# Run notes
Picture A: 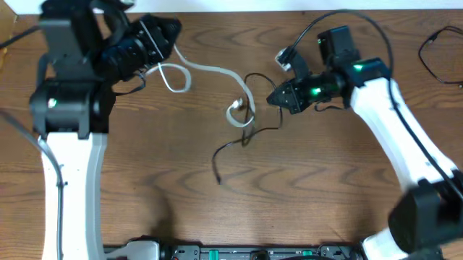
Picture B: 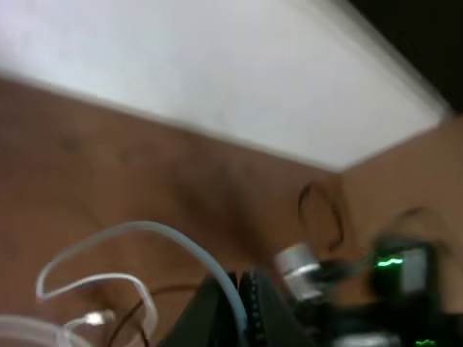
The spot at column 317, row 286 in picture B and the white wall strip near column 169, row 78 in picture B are 0.431 m apart.
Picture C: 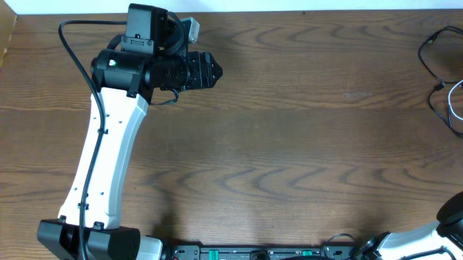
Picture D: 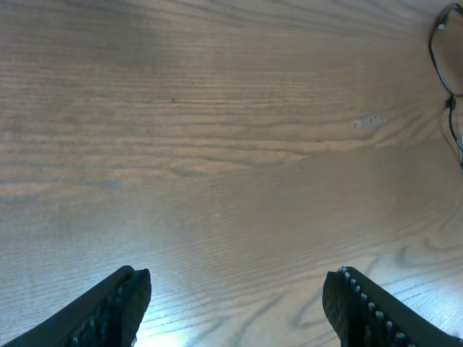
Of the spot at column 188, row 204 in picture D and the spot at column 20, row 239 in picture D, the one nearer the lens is the spot at column 20, row 239 in picture D.
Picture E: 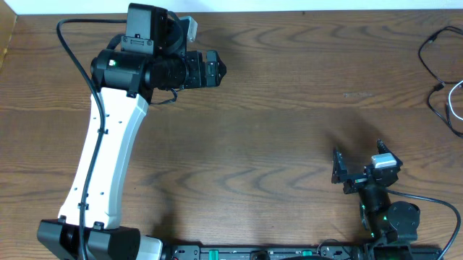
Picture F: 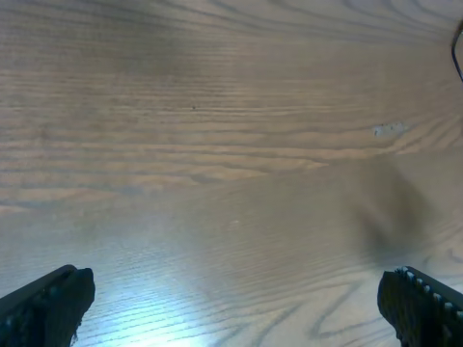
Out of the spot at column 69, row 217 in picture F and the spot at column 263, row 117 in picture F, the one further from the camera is the spot at column 263, row 117 in picture F.
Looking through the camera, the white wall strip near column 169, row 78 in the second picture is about 0.556 m away.
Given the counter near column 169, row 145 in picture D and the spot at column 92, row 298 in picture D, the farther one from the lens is the counter near column 169, row 145 in picture D.
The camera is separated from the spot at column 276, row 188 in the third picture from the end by 0.433 m.
